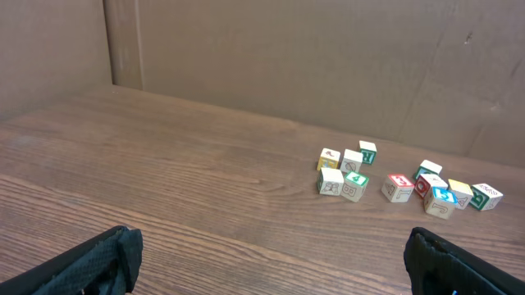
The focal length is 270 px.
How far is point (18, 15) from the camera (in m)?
0.478
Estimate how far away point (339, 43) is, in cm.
54.4
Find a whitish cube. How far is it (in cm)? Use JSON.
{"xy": [440, 201], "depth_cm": 37.7}
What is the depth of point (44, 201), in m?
0.319
